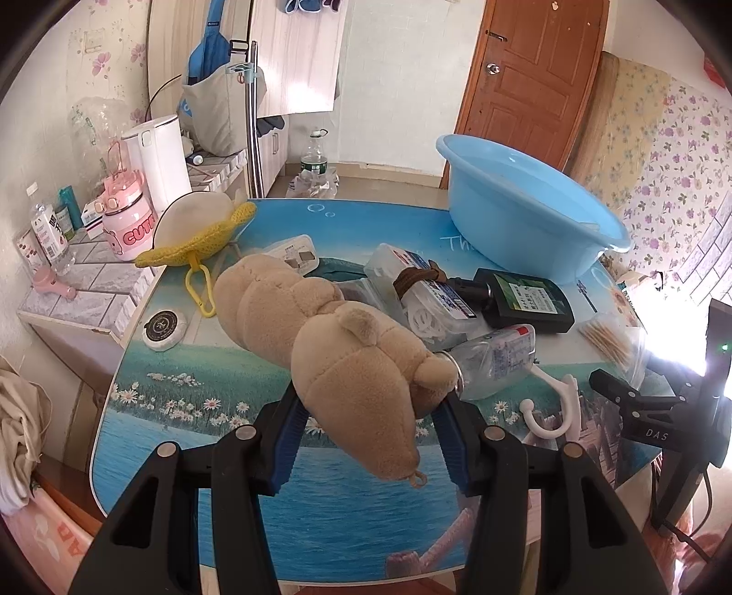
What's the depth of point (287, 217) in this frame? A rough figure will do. 0.29 m.
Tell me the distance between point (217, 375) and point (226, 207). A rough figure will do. 0.14 m.
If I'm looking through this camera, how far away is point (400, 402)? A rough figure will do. 0.08 m.
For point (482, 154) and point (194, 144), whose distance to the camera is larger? Point (194, 144).
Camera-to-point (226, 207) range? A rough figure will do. 0.20 m.
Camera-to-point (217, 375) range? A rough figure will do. 0.16 m.
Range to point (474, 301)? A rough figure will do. 0.21 m.
